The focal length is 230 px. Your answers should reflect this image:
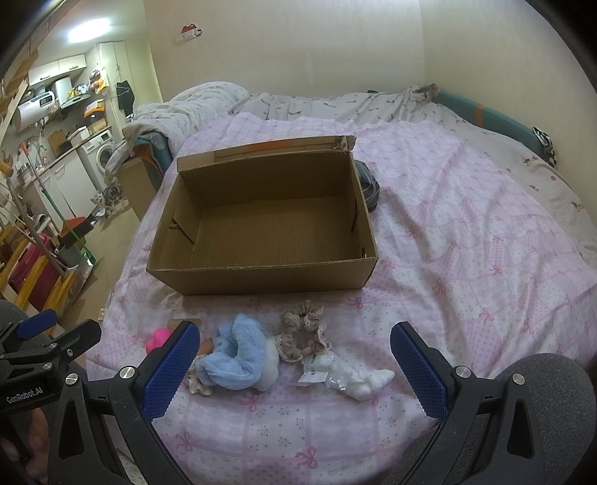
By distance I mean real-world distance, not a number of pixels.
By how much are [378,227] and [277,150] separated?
281mm

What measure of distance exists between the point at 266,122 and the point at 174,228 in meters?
0.784

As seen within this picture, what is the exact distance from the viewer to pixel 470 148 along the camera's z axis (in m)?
0.640

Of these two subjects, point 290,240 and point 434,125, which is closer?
point 290,240

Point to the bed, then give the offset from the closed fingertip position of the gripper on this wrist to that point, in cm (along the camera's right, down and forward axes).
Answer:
(466, 231), offset (30.5, -8.5, 19.8)

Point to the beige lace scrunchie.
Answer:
(303, 334)

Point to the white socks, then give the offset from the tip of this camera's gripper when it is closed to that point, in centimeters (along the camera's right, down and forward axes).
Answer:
(355, 377), offset (5.6, 7.9, 6.9)

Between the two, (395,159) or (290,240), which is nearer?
(290,240)

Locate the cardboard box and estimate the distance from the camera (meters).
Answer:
[261, 278], 0.263 meters

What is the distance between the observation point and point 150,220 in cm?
47.8

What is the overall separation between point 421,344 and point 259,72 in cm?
182.8

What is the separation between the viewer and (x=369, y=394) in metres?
0.184

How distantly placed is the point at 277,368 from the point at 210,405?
0.294ft

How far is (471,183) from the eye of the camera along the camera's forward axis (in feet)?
1.466

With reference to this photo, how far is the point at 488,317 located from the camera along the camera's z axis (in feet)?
0.709

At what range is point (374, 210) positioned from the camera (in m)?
0.428

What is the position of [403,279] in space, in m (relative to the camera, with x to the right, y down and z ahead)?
(0.154, 0.030, 0.304)

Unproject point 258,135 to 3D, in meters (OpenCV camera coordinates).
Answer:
(-0.149, -0.488, 0.806)

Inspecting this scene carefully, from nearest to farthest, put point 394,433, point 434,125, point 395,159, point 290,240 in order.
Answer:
point 394,433 < point 290,240 < point 395,159 < point 434,125

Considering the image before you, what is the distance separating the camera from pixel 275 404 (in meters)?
0.206

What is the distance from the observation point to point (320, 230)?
0.371 meters
